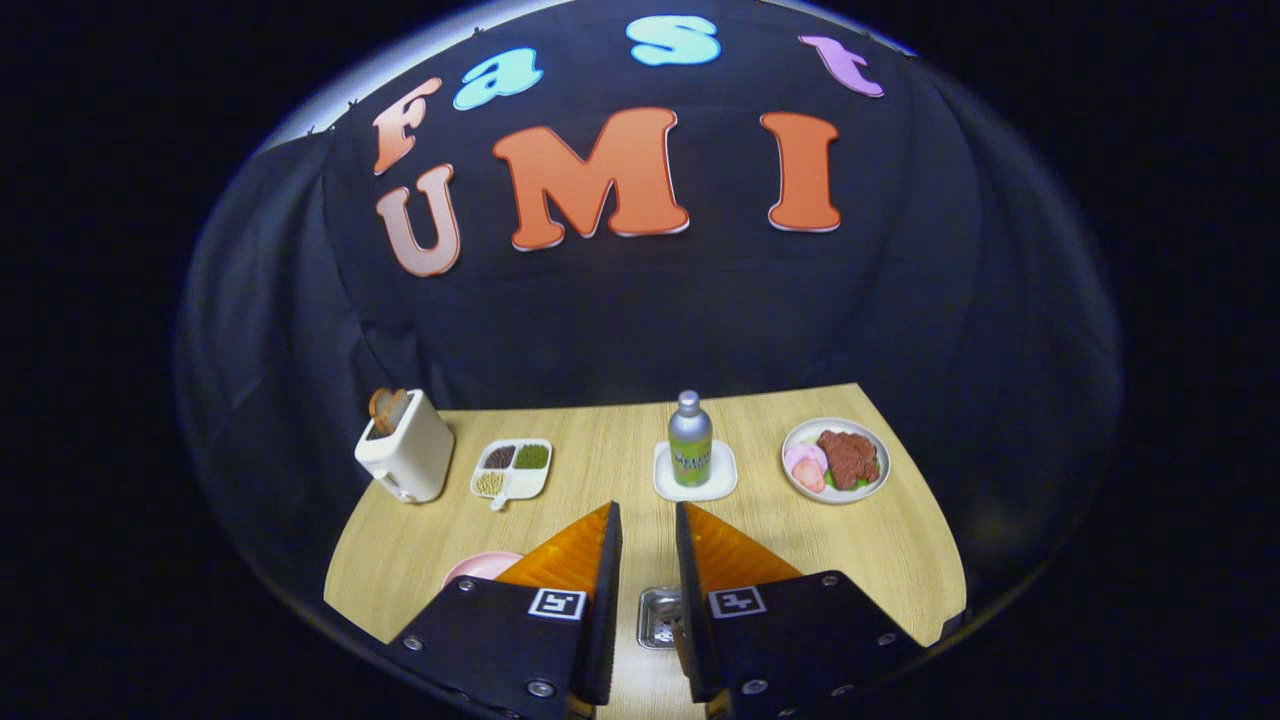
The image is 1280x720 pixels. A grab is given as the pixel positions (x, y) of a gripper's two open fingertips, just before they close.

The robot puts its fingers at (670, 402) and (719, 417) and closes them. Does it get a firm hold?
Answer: Yes

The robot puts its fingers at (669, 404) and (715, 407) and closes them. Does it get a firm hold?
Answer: Yes

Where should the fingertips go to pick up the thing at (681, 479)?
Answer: [[664, 406], [724, 419]]

